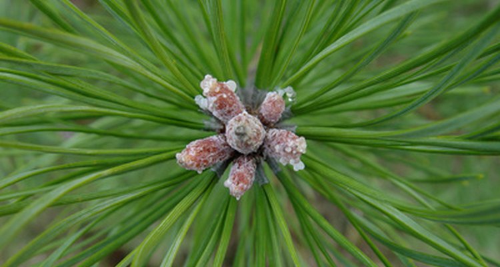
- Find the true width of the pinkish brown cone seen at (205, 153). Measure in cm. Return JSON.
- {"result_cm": 0.6}
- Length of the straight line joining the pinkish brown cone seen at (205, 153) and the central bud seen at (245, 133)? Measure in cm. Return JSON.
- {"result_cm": 1.1}
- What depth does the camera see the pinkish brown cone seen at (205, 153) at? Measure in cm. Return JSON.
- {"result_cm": 13.9}
